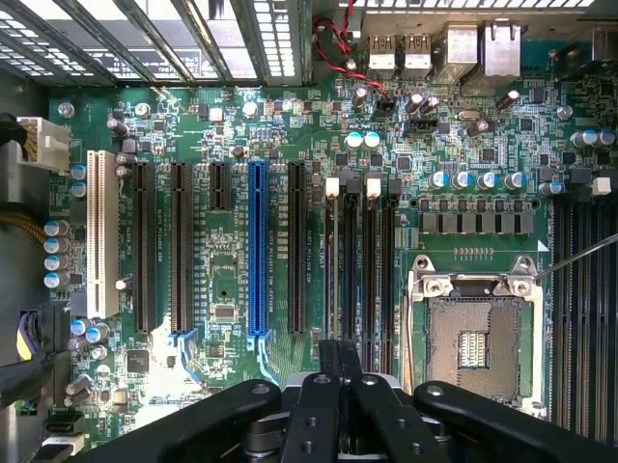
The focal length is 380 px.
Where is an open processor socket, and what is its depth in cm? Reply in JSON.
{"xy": [473, 338], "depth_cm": 20.4}
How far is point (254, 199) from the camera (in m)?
0.198
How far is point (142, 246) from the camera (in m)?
0.198
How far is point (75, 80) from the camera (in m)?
0.198
